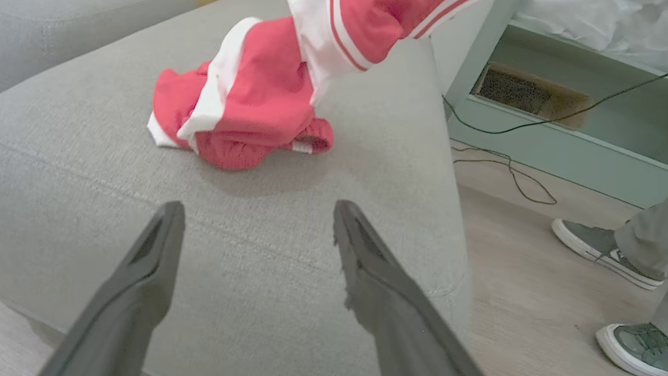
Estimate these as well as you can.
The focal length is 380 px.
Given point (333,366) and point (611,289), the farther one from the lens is point (611,289).
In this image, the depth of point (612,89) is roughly 135.2 cm.
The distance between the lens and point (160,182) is 31.9 cm.
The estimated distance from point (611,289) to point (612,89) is 68.6 cm.
